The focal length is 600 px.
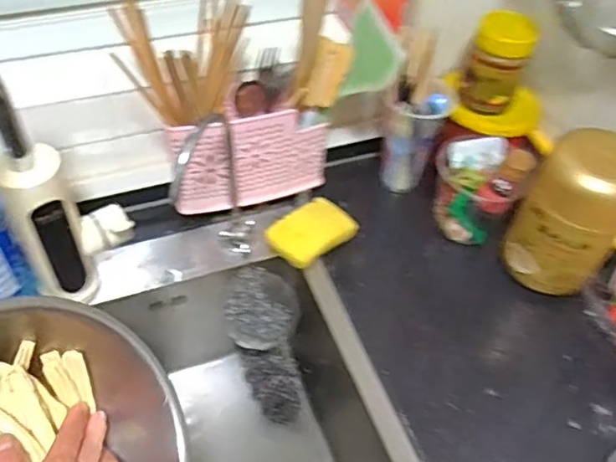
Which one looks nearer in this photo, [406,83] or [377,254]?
[406,83]

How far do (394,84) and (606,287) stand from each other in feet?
1.165

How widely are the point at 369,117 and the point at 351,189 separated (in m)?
0.104

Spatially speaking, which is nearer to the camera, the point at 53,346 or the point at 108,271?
the point at 53,346

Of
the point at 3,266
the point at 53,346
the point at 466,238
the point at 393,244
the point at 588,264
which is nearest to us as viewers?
the point at 53,346

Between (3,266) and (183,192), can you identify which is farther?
(183,192)

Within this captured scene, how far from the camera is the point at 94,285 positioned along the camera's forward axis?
695mm

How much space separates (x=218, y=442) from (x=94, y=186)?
35.6 cm

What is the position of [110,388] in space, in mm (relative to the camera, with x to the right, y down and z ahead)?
(-179, 143, 539)

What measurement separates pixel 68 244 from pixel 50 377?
15.3 cm

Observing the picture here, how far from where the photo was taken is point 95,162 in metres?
0.750

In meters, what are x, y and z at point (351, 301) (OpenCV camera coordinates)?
(0.062, 0.102, 0.862)

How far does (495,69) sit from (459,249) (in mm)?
231

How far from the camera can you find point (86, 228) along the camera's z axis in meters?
0.640

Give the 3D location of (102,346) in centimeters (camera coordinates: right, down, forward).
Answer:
(-18.2, 10.2, 52.7)

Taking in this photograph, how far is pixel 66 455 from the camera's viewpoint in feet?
1.527

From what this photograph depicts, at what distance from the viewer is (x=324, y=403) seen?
82.4cm

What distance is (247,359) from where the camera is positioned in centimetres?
84.8

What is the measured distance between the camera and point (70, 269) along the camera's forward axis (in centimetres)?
63.3

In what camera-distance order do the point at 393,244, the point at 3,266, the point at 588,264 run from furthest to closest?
the point at 393,244
the point at 588,264
the point at 3,266

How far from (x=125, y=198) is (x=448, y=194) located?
41.5 centimetres

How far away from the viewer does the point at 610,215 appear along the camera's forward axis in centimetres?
62.6

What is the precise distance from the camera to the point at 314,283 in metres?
0.710
